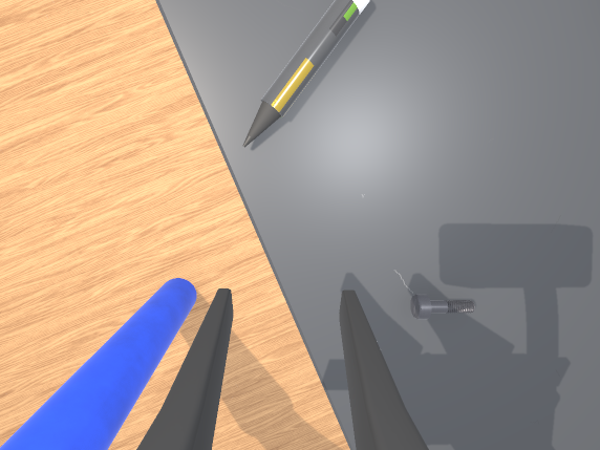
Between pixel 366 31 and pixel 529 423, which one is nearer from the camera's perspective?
pixel 366 31

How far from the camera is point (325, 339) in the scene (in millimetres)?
225

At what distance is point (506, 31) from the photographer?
0.212 meters

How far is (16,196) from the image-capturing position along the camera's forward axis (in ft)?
2.715

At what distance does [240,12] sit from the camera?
198 millimetres

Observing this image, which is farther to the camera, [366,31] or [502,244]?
[502,244]

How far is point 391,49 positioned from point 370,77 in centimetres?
1.9

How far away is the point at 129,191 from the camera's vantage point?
2.785 ft

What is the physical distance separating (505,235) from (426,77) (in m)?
0.110

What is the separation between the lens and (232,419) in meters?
0.942

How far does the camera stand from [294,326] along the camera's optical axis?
0.927 meters

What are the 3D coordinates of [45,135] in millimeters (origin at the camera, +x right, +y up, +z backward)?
(-582, 203, -818)

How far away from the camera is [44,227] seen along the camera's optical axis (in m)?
0.841

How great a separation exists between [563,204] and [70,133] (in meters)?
0.935

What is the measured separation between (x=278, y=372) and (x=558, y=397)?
0.781 metres

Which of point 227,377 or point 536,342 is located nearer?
point 536,342

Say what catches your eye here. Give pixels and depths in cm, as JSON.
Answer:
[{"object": "marker", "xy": [309, 57], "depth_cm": 18.9}, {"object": "bolt", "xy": [426, 306], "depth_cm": 21.3}]

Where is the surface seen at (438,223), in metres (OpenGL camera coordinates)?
(0.087, 0.001, -0.223)
